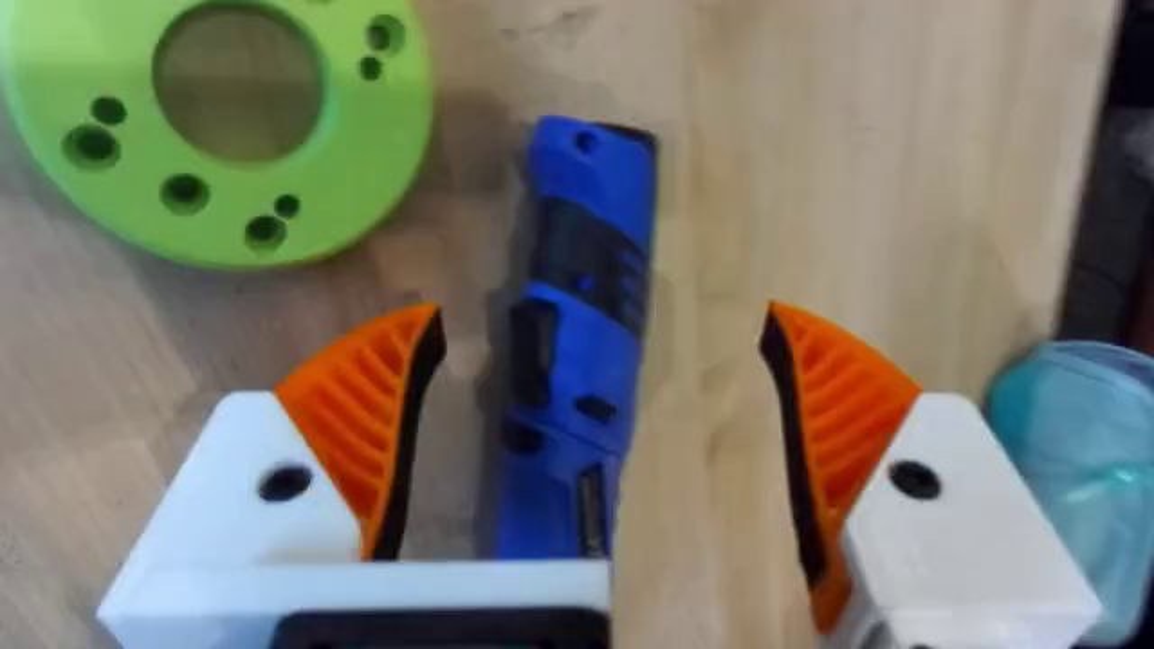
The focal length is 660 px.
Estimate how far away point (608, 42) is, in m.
0.229
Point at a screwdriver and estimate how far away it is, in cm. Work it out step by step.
Position in the image: (576, 343)
Opposite edges: (508, 335), (641, 351)
Span in pixels = sqrt((641 - 508)^2 + (351 - 335)^2) = 134 px
True span: about 4.5 cm
Depth = focal length * true span / span in pixels = 660 * 4.5 / 134 = 22.2 cm
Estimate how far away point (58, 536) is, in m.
0.188
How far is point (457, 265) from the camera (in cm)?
22.7
